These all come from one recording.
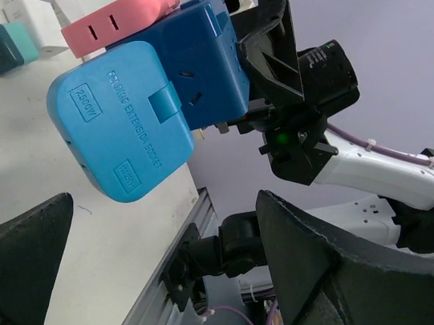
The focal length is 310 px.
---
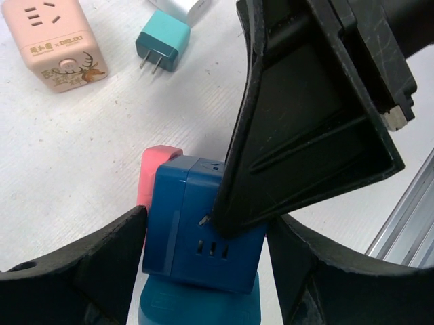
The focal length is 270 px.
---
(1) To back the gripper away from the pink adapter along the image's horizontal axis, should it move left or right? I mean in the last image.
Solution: Right
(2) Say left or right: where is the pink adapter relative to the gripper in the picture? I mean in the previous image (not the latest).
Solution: Left
